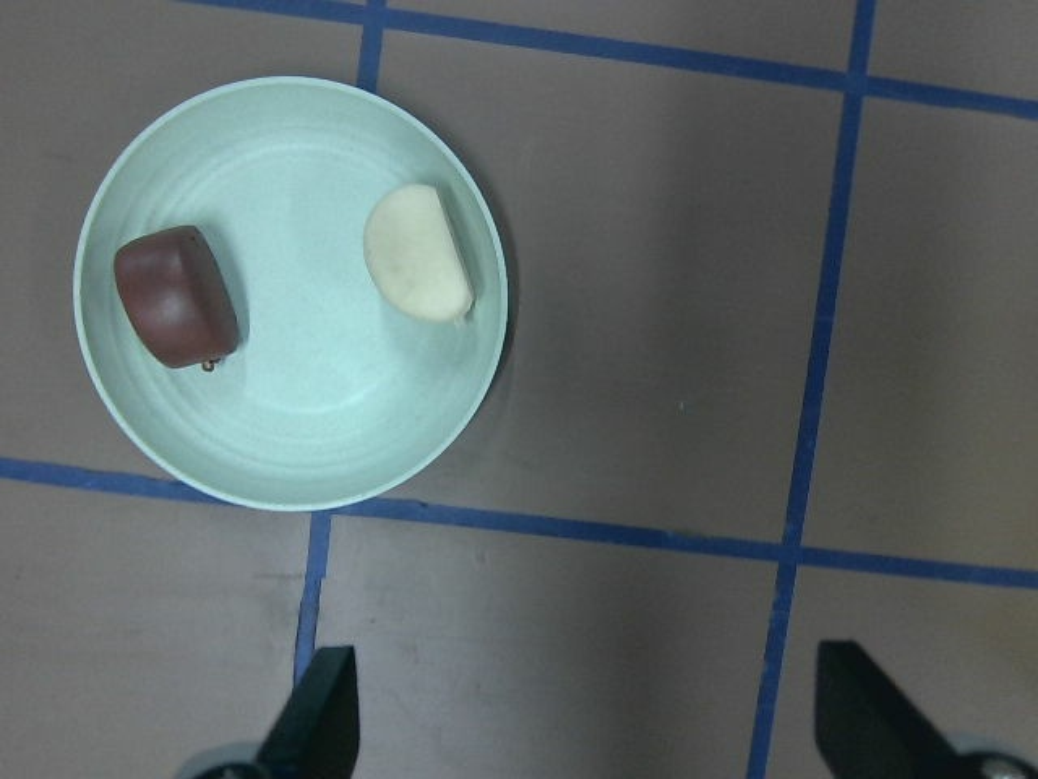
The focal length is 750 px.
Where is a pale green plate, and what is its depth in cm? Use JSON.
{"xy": [341, 396], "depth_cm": 37.3}
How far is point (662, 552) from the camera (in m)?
0.39
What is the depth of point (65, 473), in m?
0.37
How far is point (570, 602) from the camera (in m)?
0.39
